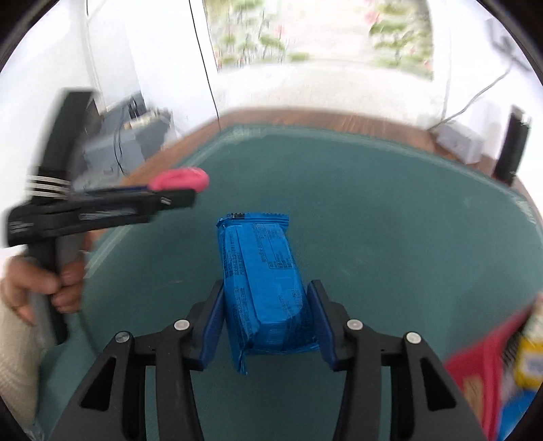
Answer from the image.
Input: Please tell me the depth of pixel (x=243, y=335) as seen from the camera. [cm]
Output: Close to 8.7 cm.
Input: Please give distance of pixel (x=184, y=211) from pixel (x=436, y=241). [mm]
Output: I get 309 mm.
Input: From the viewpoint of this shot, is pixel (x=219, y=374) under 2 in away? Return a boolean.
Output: False
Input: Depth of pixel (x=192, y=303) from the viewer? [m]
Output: Around 0.168 m.
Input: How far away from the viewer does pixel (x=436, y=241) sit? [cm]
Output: I'd say 17.3 cm.
